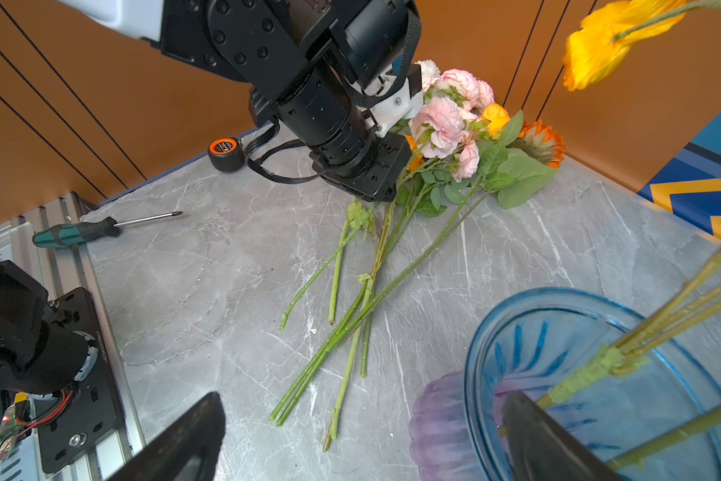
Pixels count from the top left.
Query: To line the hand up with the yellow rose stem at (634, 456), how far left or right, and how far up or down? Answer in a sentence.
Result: The alignment correction needed for the yellow rose stem at (634, 456) in the gripper frame is 117 mm right and 43 mm down.
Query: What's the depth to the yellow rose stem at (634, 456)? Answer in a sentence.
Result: In camera coordinates, the yellow rose stem at (634, 456) has a depth of 121 mm.
